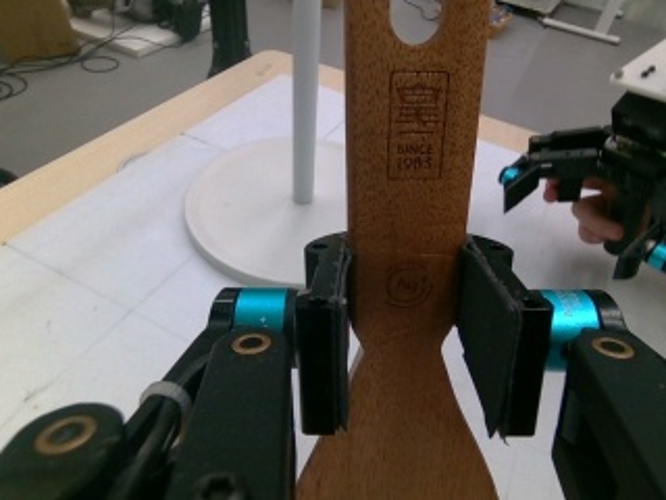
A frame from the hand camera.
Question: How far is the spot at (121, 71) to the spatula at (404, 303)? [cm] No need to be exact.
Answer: About 219 centimetres

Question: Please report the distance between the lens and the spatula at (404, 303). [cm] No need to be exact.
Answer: About 10 centimetres

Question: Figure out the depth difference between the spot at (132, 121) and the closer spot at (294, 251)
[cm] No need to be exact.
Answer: About 17 centimetres

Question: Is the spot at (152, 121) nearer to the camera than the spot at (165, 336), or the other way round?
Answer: The spot at (165, 336)

